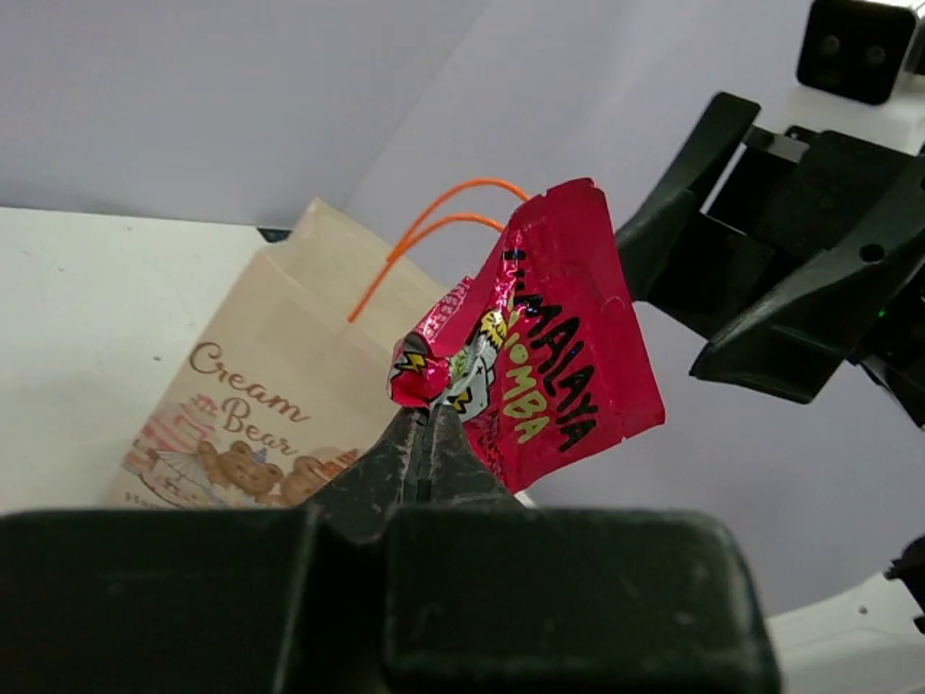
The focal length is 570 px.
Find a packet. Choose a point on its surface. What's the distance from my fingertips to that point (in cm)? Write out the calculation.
Where the fingertips would meet: at (431, 416), depth ≈ 14.9 cm
Packet: at (557, 360), depth ≈ 16.3 cm
Forward = object depth − fingertip depth = 16.3 − 14.9 = 1.4 cm
Right of the fingertips ≈ 3.6 cm
Down from the fingertips ≈ -1.4 cm
Total distance = √(forward² + right² + down²) = √(1.4² + 3.6² + (-1.4)²) = 4.1 cm
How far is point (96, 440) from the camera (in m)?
0.469
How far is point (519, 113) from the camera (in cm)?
81.7
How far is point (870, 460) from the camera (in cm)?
67.0
